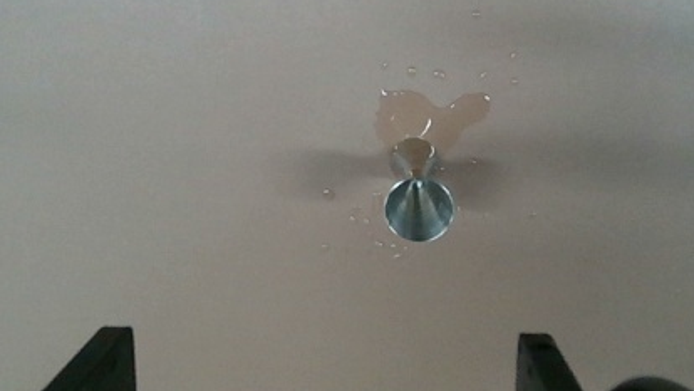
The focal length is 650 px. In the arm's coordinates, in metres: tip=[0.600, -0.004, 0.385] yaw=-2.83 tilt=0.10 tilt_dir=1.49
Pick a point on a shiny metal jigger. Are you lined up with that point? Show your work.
Shiny metal jigger: at (418, 198)
Where the gripper would land: (373, 107)
Offset right in the image ~ 0.034 m
Offset up in the image ~ -0.049 m
Image right, in the arm's axes = (cos(yaw), sin(yaw)) = (cos(-2.83), sin(-2.83)) = (-0.952, -0.307)
Image up, in the arm's axes = (-sin(yaw), cos(yaw)) = (0.307, -0.952)
Move = offset right * image right + offset up * image up = 0.034 * (-0.952, -0.307) + (-0.049) * (0.307, -0.952) = (-0.047, 0.036) m
Target = tip + move = (0.600, -0.004) + (-0.047, 0.036) = (0.553, 0.032) m
Length of the move = sqrt((-0.047)**2 + 0.036**2) = 0.059 m
Lined up (within 0.02 m)? 0.059 >= 0.02, so no
